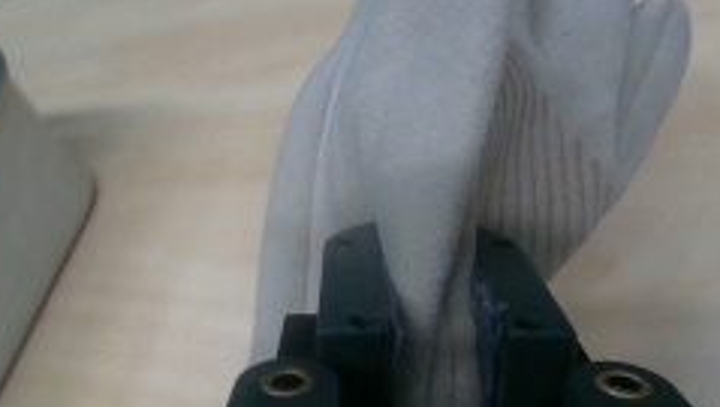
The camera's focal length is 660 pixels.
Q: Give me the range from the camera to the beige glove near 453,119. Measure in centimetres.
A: 9.9 cm
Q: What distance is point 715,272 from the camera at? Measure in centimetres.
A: 20.0 cm
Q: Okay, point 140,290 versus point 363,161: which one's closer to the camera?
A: point 363,161
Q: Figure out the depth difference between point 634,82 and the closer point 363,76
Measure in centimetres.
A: 5.4 cm
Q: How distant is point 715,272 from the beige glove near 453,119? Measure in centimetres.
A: 14.3 cm
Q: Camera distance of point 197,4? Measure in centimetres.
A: 40.4 cm
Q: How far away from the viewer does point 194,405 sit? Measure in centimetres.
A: 22.8 cm
